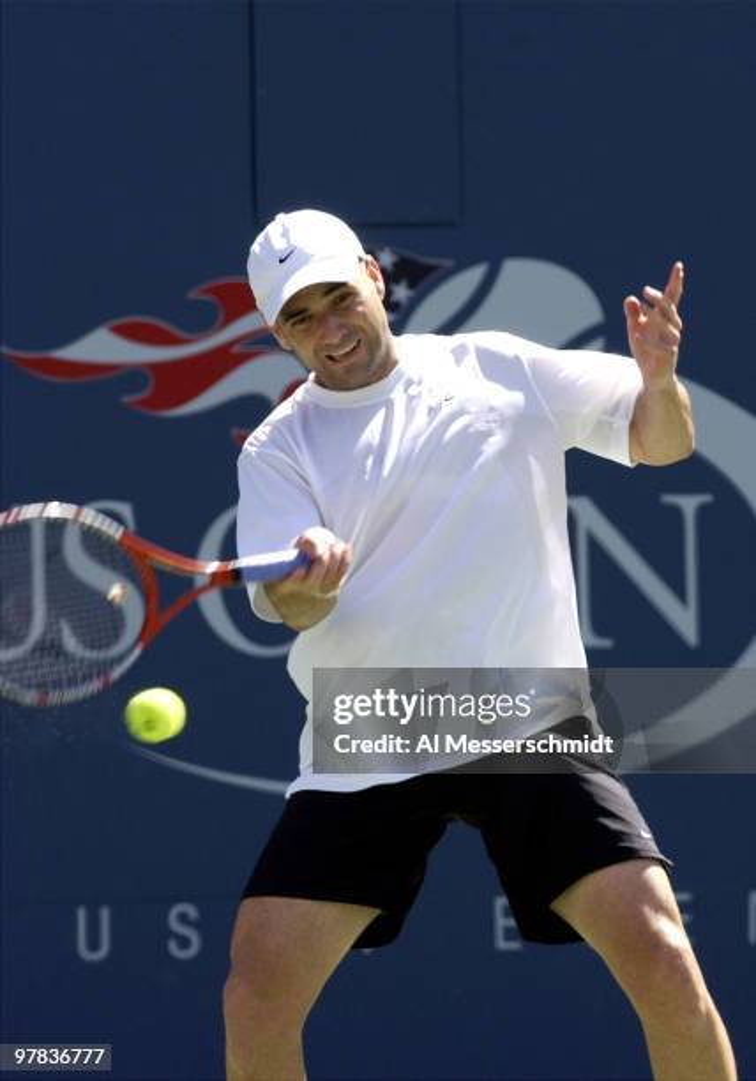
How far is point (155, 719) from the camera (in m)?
8.42
